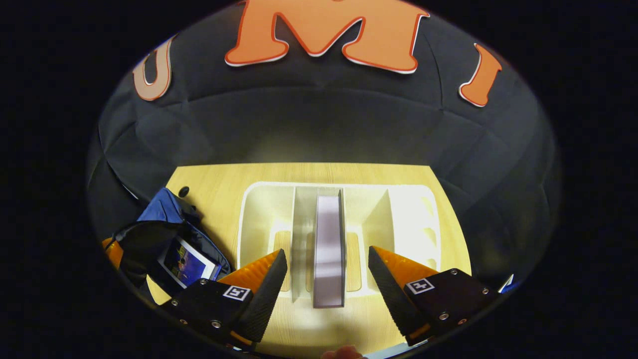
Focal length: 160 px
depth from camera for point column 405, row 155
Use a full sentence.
The distance between the lens and point column 405, row 155 is 19.7in.
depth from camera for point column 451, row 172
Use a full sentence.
The distance between the lens and point column 451, row 172 is 22.1in.
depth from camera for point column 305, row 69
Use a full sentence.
The distance between the lens and point column 305, row 69 is 8.9in.
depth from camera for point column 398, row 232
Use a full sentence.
The distance between the lens and point column 398, row 232 is 9.0in.
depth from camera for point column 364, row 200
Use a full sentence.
The distance between the lens and point column 364, row 200 is 11.7in.
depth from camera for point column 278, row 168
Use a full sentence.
The distance between the lens and point column 278, row 168 is 21.2in.
